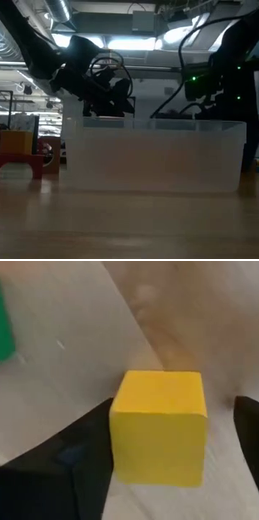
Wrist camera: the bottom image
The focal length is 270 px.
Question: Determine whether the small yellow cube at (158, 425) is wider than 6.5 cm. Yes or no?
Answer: no

